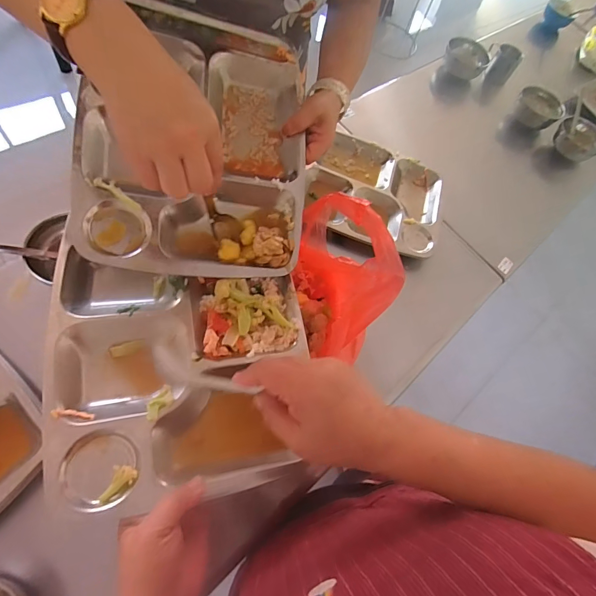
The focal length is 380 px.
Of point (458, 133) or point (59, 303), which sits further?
point (458, 133)

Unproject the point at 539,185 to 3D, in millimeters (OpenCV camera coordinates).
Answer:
(745, -348, 1132)

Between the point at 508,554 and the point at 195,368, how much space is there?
29.6 cm

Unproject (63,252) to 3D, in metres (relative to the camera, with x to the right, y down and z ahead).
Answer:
(-0.252, -0.050, 0.415)

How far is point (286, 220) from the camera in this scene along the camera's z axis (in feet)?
1.54

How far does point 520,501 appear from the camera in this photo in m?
0.25

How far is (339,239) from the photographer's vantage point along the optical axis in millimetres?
750

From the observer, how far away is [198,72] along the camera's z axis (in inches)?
18.53

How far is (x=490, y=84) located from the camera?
3.732 feet

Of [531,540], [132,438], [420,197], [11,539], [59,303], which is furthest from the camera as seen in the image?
[420,197]

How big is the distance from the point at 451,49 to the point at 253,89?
0.87m

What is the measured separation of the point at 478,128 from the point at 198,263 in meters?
1.09

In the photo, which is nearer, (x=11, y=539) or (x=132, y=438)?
(x=132, y=438)

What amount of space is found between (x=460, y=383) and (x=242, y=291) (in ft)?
6.27

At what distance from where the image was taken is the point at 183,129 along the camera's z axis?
276mm

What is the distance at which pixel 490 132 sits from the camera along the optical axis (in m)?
1.13

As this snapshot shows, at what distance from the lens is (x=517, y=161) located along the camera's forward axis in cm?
113.4

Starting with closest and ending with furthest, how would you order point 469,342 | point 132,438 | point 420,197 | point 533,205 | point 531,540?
point 531,540 < point 132,438 < point 420,197 < point 533,205 < point 469,342

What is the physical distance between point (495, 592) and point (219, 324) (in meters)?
0.32

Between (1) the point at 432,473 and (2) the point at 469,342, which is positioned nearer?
(1) the point at 432,473

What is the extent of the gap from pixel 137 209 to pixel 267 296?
0.558 ft

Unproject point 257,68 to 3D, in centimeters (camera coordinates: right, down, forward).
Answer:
(-5.3, -30.4, 49.6)

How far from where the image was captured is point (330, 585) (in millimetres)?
231
